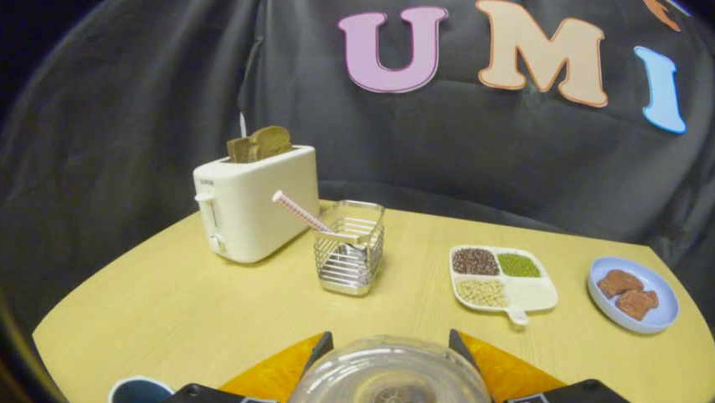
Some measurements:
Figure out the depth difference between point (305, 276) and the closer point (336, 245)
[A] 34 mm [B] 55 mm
B

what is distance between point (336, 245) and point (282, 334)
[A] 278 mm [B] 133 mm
B

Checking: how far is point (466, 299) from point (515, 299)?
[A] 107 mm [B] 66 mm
B

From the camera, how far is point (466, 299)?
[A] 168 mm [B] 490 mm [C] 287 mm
C

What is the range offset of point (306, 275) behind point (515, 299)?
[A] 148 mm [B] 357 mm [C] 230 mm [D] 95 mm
D

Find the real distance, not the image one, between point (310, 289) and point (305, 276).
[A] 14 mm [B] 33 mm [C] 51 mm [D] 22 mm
B

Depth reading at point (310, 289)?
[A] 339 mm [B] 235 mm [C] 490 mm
A

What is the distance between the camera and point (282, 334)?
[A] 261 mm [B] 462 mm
A

